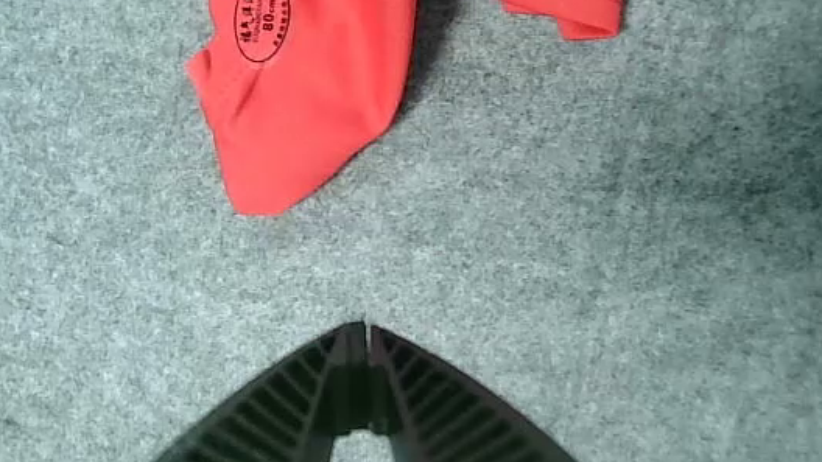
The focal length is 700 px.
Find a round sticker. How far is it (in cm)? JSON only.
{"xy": [260, 8], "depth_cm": 25.1}
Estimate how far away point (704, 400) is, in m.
0.229
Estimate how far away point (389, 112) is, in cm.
24.3
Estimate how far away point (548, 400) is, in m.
0.243
